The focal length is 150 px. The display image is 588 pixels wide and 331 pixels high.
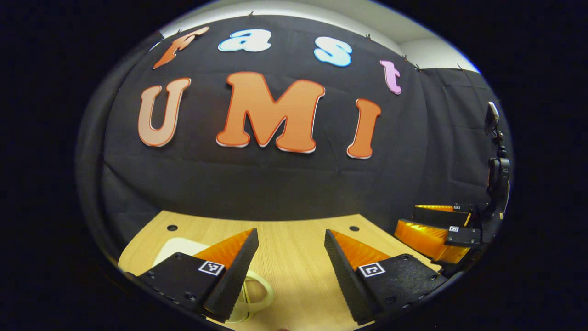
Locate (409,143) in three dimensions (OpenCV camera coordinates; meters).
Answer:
(0.766, -0.187, 0.731)

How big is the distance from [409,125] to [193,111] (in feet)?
3.879

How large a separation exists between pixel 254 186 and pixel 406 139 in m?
0.949

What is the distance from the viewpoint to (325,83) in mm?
533

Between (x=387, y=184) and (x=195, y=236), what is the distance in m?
1.099

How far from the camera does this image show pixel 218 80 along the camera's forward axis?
43.3 centimetres

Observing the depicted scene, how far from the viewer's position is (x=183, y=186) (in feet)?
1.761

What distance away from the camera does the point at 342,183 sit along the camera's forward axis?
0.714 metres

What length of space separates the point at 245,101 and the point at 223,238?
25.53 inches

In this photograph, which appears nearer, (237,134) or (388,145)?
(237,134)

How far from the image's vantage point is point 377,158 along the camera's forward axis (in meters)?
0.723

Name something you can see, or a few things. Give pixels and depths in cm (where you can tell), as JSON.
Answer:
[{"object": "cream-white suitcase", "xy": [177, 245]}, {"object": "light wooden table", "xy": [294, 239], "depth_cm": 58.7}]

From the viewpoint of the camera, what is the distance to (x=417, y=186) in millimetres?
832

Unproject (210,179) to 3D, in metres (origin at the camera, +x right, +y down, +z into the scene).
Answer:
(-0.354, 0.054, 0.553)

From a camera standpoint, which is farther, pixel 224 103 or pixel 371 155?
pixel 371 155

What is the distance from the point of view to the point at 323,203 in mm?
727

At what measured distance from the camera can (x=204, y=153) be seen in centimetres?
51.2
